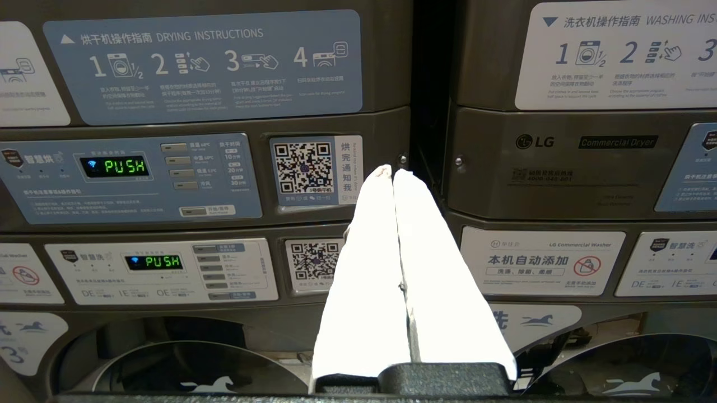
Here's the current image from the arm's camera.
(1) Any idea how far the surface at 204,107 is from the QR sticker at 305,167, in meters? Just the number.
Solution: 0.120
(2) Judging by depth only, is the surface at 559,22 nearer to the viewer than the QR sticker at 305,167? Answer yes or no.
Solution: yes
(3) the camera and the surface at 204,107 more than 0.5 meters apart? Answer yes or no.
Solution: no
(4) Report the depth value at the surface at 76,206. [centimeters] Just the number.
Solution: 43.1
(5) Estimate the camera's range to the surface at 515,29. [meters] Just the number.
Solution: 0.337
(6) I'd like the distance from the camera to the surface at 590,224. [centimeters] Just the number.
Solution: 43.2
